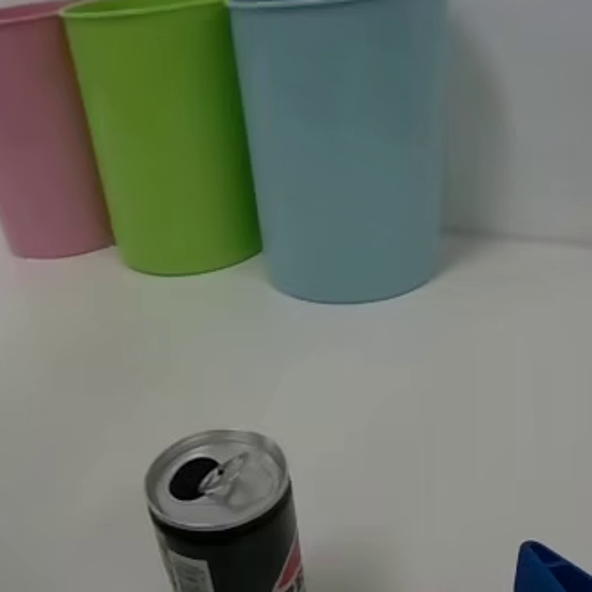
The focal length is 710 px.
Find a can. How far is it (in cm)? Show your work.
Location: (225, 522)
Edges: (169, 577), (299, 556)
Span in pixels = sqrt((299 - 169)**2 + (577 - 556)**2) = 132 px
True span ~ 4.7 cm
Depth = focal length * true span / span in pixels = 710 * 4.7 / 132 = 25.3 cm
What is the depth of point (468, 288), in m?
0.562
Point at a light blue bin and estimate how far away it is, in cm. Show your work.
Location: (342, 107)
Edges: (250, 153), (442, 126)
Span in pixels = sqrt((442 - 250)**2 + (153 - 126)**2) = 194 px
True span ~ 14.5 cm
Depth = focal length * true span / span in pixels = 710 * 14.5 / 194 = 53.1 cm
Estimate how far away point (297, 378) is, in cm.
48.3
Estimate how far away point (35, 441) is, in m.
0.456
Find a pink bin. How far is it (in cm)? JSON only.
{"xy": [22, 103], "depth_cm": 63.6}
